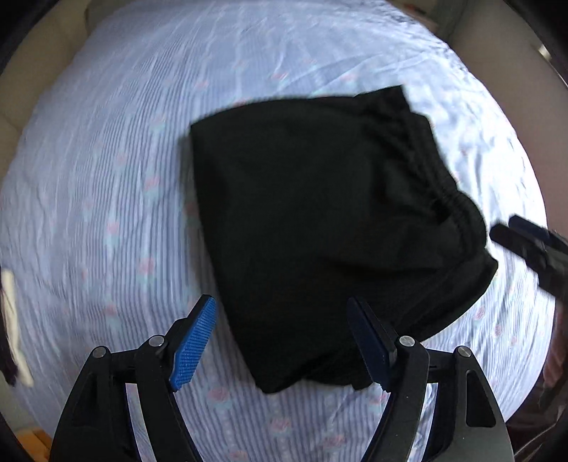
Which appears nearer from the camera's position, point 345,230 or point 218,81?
point 345,230

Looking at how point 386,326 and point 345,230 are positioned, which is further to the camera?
point 345,230

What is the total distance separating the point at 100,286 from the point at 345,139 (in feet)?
0.987

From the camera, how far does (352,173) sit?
7.49 inches

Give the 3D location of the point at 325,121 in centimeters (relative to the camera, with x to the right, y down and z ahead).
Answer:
(4.4, -12.2, 19.6)

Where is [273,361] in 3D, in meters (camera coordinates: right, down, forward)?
(-0.006, 0.087, 0.141)

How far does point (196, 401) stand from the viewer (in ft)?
0.511

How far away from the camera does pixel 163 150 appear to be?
203 millimetres

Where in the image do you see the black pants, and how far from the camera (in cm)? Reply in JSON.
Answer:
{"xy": [320, 220], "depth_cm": 18.4}

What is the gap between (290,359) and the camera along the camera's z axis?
0.461 feet

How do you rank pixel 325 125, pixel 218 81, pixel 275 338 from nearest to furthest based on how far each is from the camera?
pixel 275 338 → pixel 325 125 → pixel 218 81

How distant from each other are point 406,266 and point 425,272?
21 millimetres

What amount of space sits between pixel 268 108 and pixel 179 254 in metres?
0.172

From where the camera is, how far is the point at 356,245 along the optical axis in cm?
17.7

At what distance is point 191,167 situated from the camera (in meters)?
0.200

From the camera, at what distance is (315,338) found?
145 millimetres

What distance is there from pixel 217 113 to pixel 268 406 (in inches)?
11.82

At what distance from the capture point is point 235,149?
194 mm
